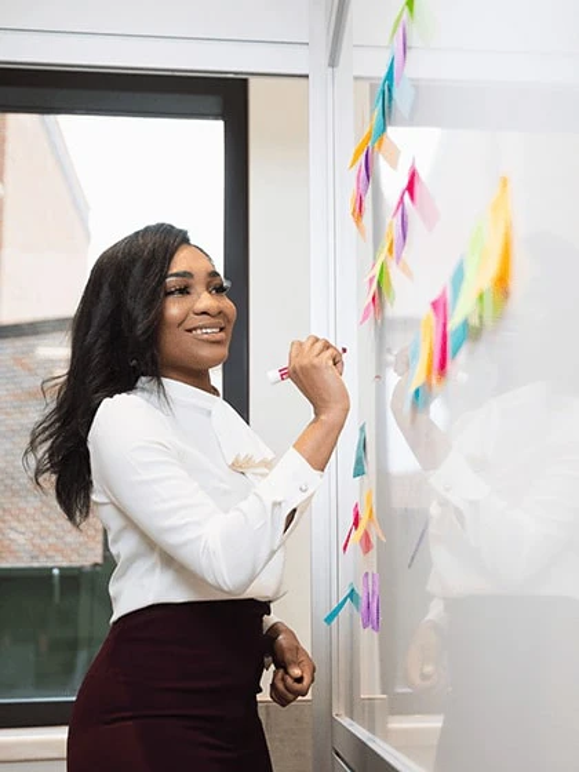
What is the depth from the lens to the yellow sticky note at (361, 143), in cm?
136.7
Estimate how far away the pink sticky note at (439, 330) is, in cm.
87.7
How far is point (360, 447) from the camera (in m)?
1.429
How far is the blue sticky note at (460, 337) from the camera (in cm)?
80.2
